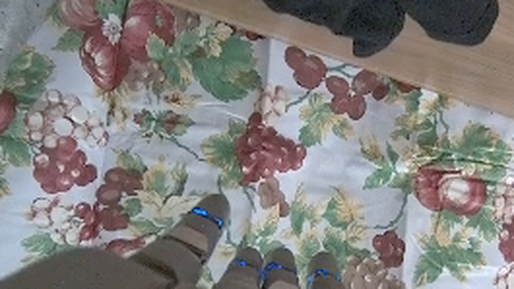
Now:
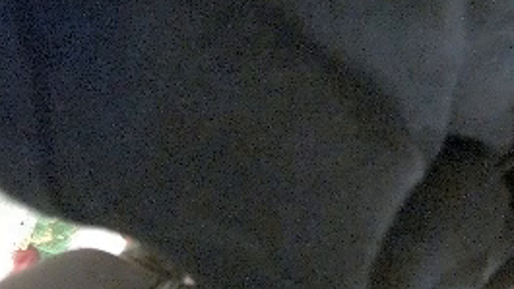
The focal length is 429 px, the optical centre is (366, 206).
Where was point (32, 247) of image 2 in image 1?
[6, 92]
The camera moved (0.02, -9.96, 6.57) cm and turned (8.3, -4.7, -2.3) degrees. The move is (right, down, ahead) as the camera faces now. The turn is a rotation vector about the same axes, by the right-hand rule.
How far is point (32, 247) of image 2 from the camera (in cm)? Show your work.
In image 1: (6, 92)
Lens distortion: small, but non-square pixels can throw off triangulation
Depth ≈ 45.2 cm
